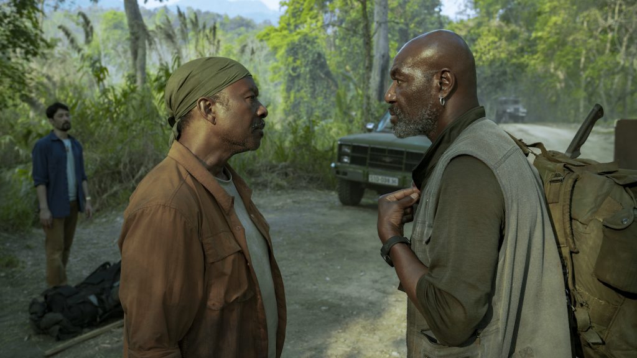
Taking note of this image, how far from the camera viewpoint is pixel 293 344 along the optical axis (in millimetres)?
4438

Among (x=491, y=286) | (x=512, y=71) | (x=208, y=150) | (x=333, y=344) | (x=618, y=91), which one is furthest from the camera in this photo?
(x=512, y=71)

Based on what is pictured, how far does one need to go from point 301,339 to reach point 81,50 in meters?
12.8

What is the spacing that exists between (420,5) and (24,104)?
3588 centimetres

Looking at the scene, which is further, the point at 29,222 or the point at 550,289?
the point at 29,222

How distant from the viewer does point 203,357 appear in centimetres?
173

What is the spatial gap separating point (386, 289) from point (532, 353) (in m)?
4.27

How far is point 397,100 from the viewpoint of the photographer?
182 cm

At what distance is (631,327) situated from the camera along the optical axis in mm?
1599

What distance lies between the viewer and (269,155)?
1259 centimetres

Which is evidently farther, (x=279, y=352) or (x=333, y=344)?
(x=333, y=344)

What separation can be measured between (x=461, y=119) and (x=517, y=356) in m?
0.74

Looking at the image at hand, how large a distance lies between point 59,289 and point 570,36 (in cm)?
3246

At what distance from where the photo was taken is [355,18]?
30.1m

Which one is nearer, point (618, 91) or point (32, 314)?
point (32, 314)

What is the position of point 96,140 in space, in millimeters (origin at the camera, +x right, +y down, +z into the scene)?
(-4419, -775, 10562)

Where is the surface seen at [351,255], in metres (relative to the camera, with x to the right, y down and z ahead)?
(0.44, 1.02, 7.09)

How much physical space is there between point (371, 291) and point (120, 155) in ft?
21.9

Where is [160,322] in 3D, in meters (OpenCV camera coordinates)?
(-0.47, 0.43, 1.58)

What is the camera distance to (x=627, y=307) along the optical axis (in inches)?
63.9

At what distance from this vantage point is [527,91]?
47.2 metres

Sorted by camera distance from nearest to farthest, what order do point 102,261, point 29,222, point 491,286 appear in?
point 491,286 < point 102,261 < point 29,222

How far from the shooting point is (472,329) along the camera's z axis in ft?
4.79
